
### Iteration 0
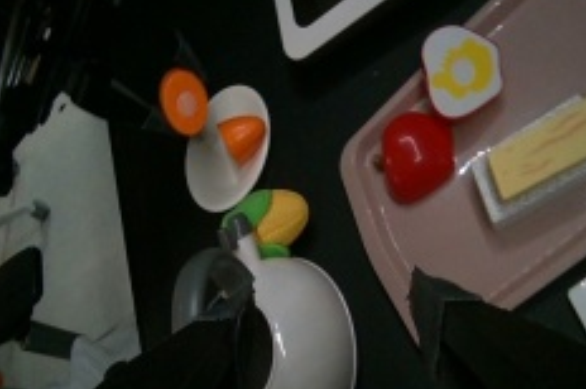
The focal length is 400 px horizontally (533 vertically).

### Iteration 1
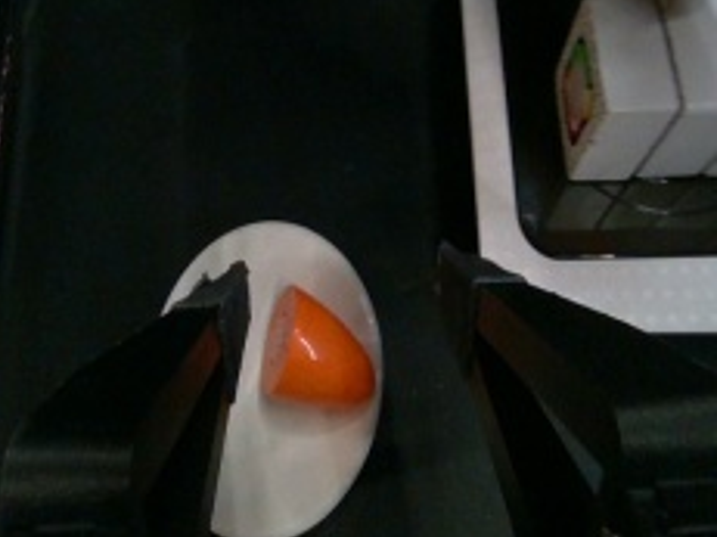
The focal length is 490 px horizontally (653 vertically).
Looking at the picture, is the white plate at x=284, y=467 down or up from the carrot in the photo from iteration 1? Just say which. down
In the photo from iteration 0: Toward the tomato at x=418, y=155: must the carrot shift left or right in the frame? right
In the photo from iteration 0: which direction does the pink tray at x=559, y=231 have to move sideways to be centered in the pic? left
